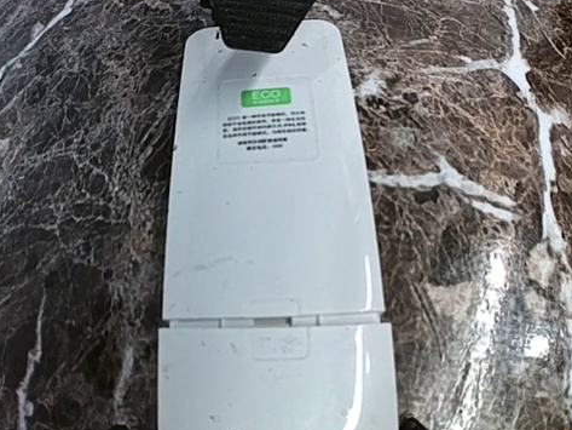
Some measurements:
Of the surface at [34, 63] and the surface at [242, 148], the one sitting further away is the surface at [34, 63].
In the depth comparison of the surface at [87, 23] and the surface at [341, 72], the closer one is the surface at [341, 72].
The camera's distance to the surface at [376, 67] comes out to 15 cm.
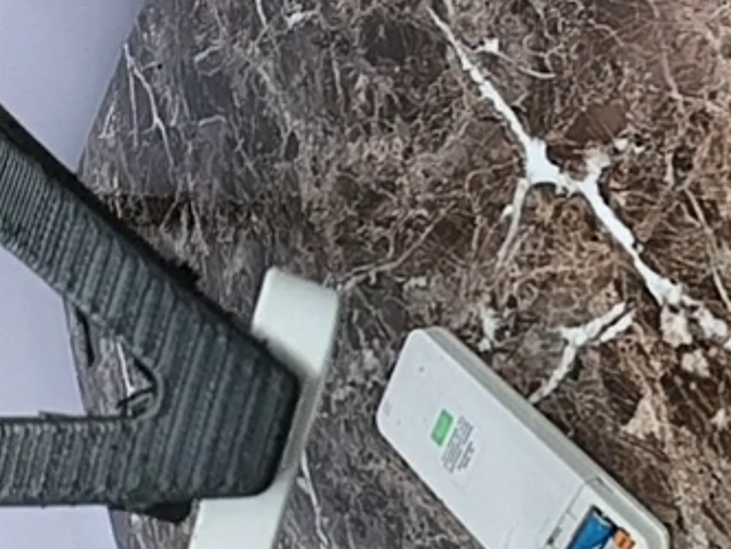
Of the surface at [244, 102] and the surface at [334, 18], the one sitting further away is the surface at [244, 102].
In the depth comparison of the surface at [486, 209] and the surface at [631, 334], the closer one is the surface at [631, 334].
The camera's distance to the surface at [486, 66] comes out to 30 cm.
